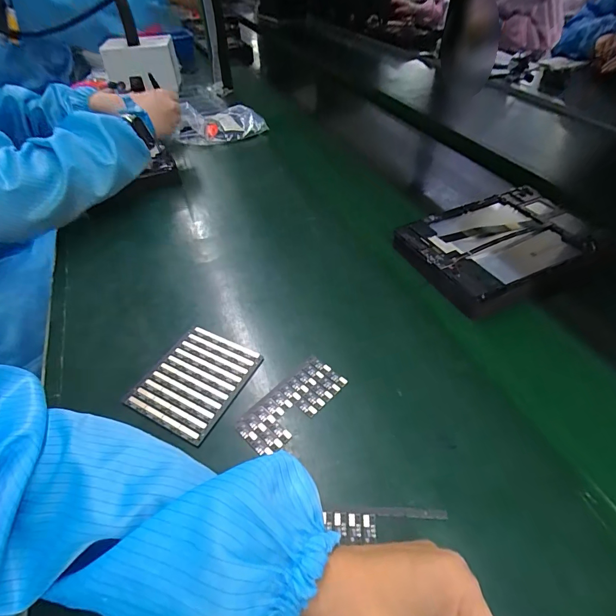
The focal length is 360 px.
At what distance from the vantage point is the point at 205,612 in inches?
6.38

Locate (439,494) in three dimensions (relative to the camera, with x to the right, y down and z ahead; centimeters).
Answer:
(9.7, 13.8, 26.9)

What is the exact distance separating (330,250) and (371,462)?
0.275 metres

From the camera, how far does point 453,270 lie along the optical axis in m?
0.408

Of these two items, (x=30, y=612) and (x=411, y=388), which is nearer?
(x=30, y=612)

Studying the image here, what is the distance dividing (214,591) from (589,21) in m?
1.648

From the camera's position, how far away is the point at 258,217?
548 millimetres

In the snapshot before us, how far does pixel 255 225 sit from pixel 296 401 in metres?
0.295

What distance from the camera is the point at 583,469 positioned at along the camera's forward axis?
0.933 ft

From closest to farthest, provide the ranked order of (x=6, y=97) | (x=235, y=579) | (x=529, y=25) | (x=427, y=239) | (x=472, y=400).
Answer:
(x=235, y=579) → (x=472, y=400) → (x=427, y=239) → (x=6, y=97) → (x=529, y=25)

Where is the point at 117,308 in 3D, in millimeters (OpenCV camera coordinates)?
(-220, 0, 420)

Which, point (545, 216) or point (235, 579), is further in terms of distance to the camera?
point (545, 216)

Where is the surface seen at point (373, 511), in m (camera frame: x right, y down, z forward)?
(0.047, 0.146, 0.261)

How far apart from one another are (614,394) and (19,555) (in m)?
0.472

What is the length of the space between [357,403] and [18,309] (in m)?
0.625

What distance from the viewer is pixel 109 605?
18.1 cm

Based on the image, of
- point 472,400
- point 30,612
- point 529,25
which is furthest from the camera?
point 529,25

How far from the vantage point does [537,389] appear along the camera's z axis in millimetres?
345

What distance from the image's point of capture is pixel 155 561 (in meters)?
0.178

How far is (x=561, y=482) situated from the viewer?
271 millimetres

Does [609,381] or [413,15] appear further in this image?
[413,15]

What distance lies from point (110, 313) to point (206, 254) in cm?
13.5

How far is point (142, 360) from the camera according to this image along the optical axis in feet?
1.207
